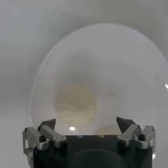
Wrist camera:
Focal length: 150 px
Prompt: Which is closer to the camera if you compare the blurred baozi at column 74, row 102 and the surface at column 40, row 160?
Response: The surface at column 40, row 160.

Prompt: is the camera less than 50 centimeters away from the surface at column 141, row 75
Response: Yes.

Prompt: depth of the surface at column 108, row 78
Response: 31.5 centimeters.

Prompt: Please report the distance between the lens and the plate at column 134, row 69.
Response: 32.8 centimeters.

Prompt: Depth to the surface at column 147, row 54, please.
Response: 32.0 centimeters.

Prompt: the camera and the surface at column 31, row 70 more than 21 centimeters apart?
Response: Yes.

